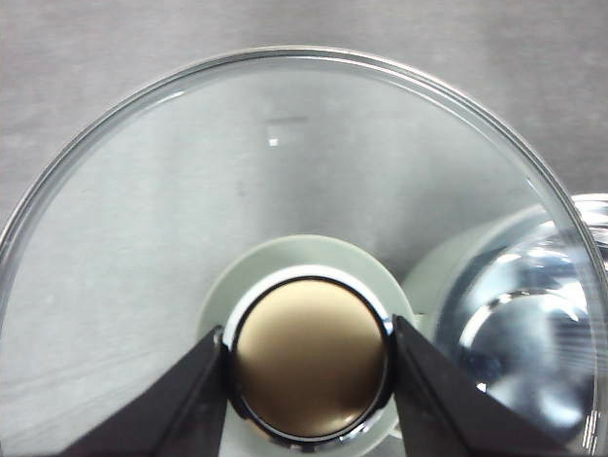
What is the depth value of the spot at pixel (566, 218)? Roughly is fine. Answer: Somewhere near 0.17 meters.
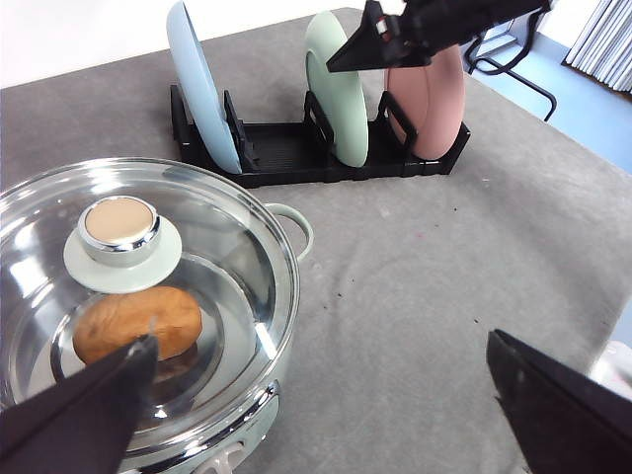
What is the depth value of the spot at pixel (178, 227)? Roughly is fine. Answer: Somewhere near 0.42 meters.
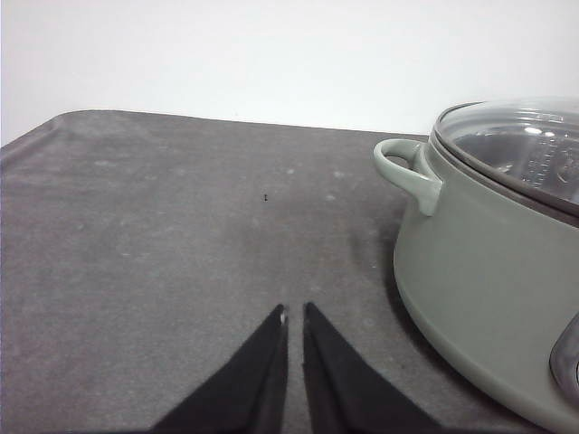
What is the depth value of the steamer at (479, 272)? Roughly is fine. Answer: Somewhere near 0.23 meters.
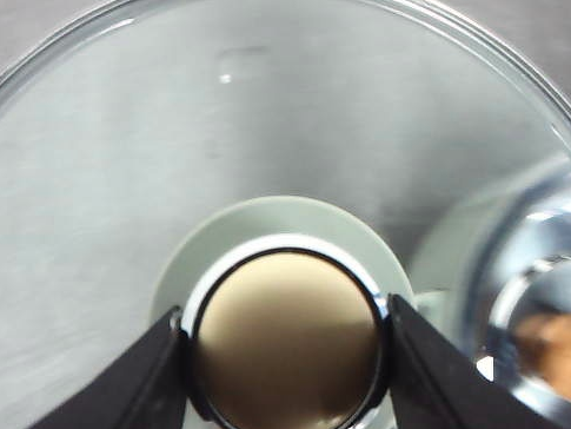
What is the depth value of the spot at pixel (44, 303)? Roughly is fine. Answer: Somewhere near 0.40 meters.
